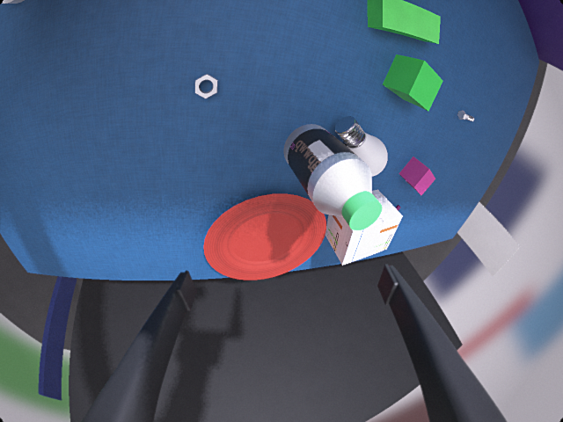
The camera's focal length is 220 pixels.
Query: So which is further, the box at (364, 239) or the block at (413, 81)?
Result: the box
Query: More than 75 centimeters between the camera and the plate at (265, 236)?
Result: no
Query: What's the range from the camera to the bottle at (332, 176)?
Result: 16.3 centimeters
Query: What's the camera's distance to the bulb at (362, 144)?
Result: 21.2 centimeters
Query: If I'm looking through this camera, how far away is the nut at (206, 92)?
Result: 16.6 centimeters
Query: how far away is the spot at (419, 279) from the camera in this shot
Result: 78.8 centimeters
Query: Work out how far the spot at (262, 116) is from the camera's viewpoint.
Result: 20.3 centimeters
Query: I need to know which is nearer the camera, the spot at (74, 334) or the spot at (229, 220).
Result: the spot at (229, 220)
